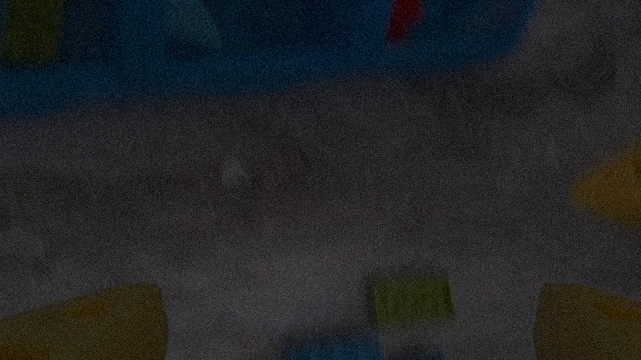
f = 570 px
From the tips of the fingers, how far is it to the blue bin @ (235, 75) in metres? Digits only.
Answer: 0.286
